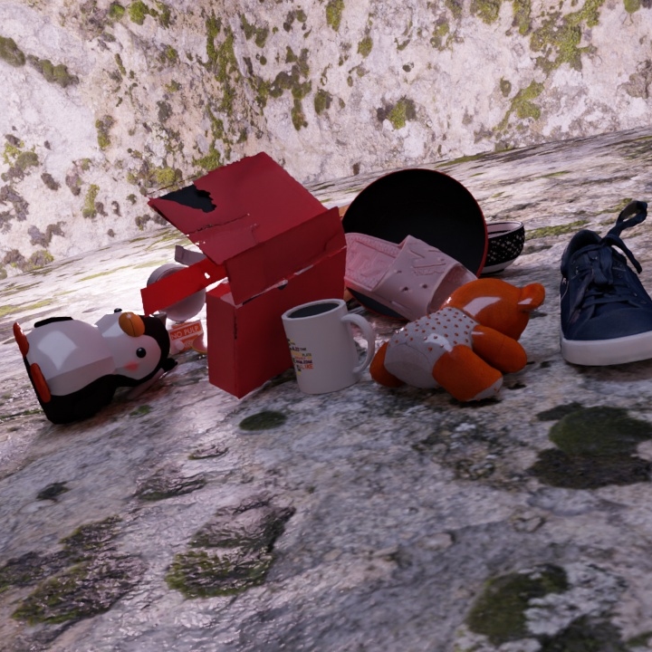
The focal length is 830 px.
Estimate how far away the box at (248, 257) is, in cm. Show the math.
Edges: (240, 158), (239, 398)
True span: about 28.9 cm
Span in pixels = sqrt((240 - 239)^2 + (398 - 158)^2) = 240 px
Distance = focal length * true span / span in pixels = 830 * 28.9 / 240 = 99.9 cm
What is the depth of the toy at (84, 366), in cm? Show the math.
Edges: (28, 376), (170, 338)
True span: about 19.1 cm
Span in pixels = sqrt((170 - 28)^2 + (376 - 338)^2) = 147 px
Distance = focal length * true span / span in pixels = 830 * 19.1 / 147 = 107.8 cm
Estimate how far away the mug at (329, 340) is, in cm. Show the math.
Edges: (320, 299), (342, 389)
True span: about 10.5 cm
Span in pixels = sqrt((342 - 320)^2 + (389 - 299)^2) = 93 px
Distance = focal length * true span / span in pixels = 830 * 10.5 / 93 = 93.7 cm
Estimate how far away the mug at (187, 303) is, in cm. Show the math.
Edges: (157, 267), (193, 316)
True span: about 9.7 cm
Span in pixels = sqrt((193 - 157)^2 + (316 - 267)^2) = 61 px
Distance = focal length * true span / span in pixels = 830 * 9.7 / 61 = 132.0 cm
